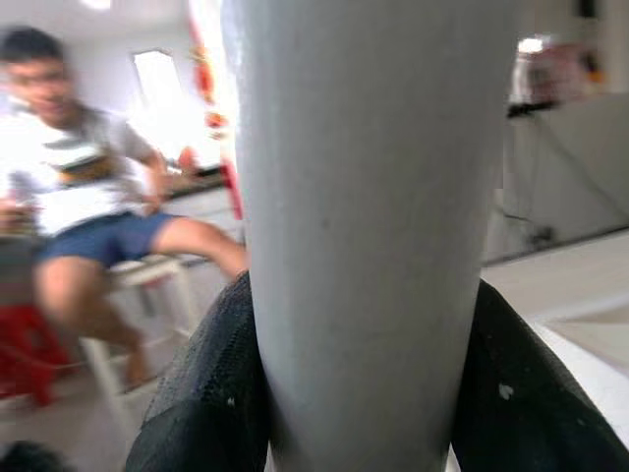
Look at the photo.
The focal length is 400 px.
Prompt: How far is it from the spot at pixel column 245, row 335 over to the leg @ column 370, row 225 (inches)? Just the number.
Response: 1.1

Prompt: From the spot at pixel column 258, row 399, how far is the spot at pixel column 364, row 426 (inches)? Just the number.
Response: 0.7

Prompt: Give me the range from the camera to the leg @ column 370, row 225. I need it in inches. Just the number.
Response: 2.0

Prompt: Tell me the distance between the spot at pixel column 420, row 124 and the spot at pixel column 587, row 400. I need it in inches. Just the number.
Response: 1.8

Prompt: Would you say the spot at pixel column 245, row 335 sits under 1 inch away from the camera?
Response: No

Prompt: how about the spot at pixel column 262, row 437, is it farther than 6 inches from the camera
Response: No

